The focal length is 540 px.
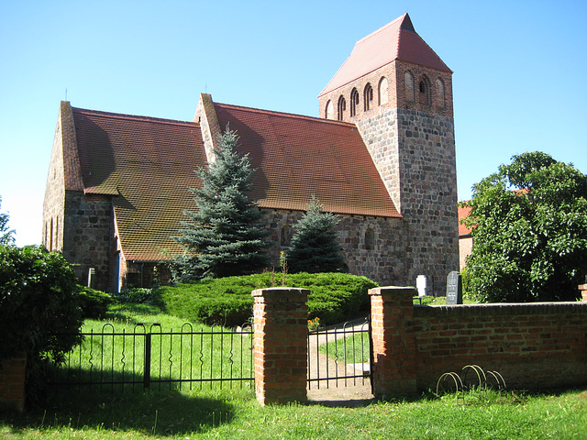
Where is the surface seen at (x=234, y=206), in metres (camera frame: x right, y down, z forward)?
(-2.04, -0.46, 18.48)

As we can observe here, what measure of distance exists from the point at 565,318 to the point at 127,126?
19278 mm

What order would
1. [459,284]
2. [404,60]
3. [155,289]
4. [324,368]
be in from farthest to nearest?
[404,60] > [155,289] > [459,284] > [324,368]

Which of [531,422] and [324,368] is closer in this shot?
[531,422]

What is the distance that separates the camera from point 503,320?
816 cm

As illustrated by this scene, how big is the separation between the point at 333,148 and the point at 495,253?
13915 mm

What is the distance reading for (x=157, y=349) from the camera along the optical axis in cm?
975

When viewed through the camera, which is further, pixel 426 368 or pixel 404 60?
pixel 404 60

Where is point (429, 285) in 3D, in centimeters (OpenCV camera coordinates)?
(622, 300, 2452)

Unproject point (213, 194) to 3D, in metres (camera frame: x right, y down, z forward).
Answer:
(-2.86, -0.90, 19.16)

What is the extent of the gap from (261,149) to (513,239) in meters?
13.3

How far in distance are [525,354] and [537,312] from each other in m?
0.68

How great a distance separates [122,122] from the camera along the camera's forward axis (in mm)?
23016

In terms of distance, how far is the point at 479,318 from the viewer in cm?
805

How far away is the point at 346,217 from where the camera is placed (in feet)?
74.3

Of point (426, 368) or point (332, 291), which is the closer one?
point (426, 368)

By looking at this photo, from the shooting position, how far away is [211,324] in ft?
42.4

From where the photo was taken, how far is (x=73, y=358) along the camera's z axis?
8883mm

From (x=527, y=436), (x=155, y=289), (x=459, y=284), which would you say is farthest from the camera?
(x=155, y=289)

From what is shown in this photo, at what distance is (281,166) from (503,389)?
16737 millimetres

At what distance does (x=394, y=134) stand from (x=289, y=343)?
19.7 m

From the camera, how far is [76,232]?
1944 centimetres

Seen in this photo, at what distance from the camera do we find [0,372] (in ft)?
21.5
